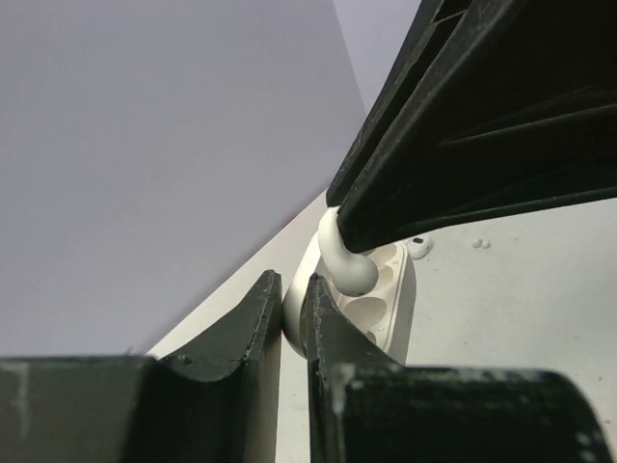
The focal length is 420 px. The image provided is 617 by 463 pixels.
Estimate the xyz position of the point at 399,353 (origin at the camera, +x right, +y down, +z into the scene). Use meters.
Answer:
(0.032, 0.042, 0.144)

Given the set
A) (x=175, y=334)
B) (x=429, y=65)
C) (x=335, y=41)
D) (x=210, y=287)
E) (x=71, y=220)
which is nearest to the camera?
(x=429, y=65)

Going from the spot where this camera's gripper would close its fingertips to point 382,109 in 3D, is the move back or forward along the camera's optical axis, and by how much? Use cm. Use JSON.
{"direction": "back", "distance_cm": 3.1}

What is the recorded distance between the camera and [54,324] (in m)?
0.666

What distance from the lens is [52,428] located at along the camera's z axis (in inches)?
1.20

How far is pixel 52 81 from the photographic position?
597mm

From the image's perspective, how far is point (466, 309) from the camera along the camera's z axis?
23.64 inches

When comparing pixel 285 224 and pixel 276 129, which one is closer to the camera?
pixel 276 129

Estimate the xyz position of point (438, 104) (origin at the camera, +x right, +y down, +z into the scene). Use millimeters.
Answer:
(31, -30, 98)

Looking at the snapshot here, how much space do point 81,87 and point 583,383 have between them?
776 mm

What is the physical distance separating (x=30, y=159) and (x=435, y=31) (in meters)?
0.656

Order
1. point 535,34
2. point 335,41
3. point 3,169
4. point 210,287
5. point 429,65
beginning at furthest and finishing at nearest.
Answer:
point 335,41
point 210,287
point 3,169
point 429,65
point 535,34

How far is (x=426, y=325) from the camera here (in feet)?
1.978

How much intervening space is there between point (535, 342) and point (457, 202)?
0.497 metres

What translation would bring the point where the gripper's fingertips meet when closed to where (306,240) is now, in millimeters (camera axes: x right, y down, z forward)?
(0, 1, 731)

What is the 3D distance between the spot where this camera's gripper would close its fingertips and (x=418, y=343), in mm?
482

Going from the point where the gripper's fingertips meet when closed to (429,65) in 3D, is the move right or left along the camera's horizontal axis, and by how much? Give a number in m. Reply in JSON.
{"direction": "right", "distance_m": 0.037}

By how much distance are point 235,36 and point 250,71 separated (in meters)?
0.069

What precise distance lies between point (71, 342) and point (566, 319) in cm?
74.9

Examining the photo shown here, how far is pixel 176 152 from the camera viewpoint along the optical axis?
753 millimetres

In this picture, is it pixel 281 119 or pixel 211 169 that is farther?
pixel 281 119

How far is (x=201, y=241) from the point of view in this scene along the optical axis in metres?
0.823

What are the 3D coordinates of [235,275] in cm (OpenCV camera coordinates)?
(-15.2, 9.2, 87.4)

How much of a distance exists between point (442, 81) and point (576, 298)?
0.574 meters

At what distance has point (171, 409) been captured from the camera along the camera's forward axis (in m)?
0.037

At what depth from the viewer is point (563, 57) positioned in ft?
0.308

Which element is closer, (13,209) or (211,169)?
(13,209)
